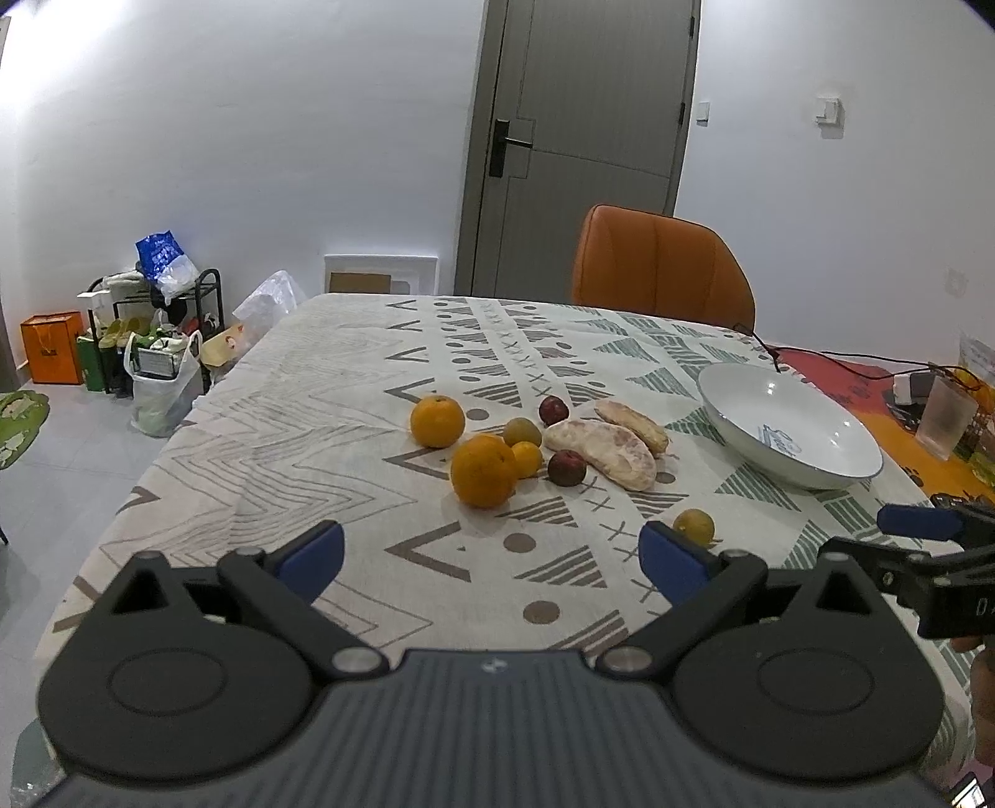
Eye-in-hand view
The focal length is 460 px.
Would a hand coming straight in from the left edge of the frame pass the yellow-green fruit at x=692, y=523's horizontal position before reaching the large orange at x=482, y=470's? no
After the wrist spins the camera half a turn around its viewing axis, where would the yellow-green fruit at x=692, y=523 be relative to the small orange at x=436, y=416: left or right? left
